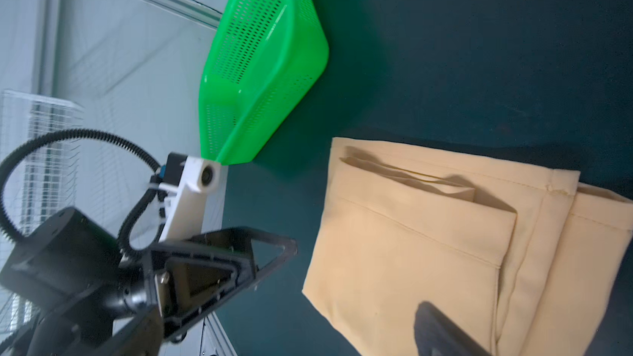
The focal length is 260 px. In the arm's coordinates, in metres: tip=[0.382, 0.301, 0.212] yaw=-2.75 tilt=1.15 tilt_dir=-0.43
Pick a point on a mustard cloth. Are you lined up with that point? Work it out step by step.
Mustard cloth: at (482, 236)
Going straight down, the gripper lands at: (485, 281)
Gap right in the picture ≈ 0.006 m
Gap up in the picture ≈ 0.032 m
Picture right, in the arm's axes = (cos(yaw), sin(yaw)) = (cos(-2.75), sin(-2.75)) = (-0.924, -0.382)
Picture up, in the arm's axes = (-sin(yaw), cos(yaw)) = (0.382, -0.924)
Move = gap right · picture right + gap up · picture up = 0.006 · (-0.924, -0.382) + 0.032 · (0.382, -0.924) = (0.007, -0.032) m
New position = tip + move = (0.382, 0.301) + (0.007, -0.032) = (0.389, 0.269) m
Length of the move = √(0.007² + (-0.032)²) = 0.033 m
Lined up (within 0.02 m)? 0.033 ≥ 0.02, so no
